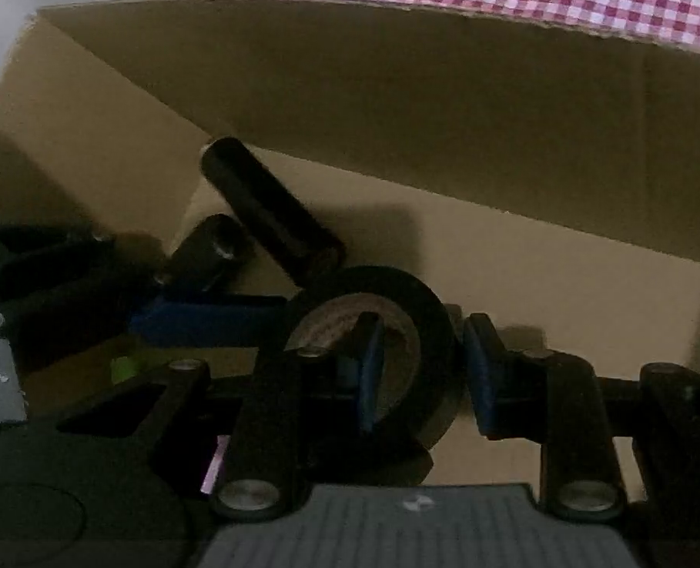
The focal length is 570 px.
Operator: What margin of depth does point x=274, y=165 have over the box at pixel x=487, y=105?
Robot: Roughly 12.1 cm.
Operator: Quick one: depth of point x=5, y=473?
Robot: Roughly 5.9 cm.
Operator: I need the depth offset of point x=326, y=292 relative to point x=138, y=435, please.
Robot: Roughly 9.6 cm.
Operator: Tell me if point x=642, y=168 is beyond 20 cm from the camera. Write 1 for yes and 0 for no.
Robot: 0
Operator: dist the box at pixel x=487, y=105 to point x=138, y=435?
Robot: Roughly 9.7 cm.
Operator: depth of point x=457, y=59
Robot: Roughly 10.5 cm.
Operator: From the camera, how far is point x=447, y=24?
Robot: Roughly 9.3 cm.
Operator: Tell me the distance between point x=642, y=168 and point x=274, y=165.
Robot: Roughly 16.2 cm.
